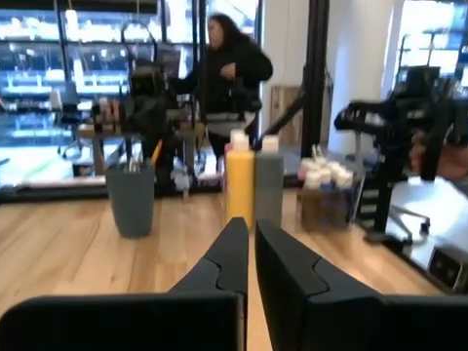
If a divider were set up midway between the yellow bottle at column 241, row 183 and the cup, which compartment would the cup end up in, from the camera's view: right or left?
left

If someone accidentally deleted half the image and the cup survived, which half went, left or right?
right

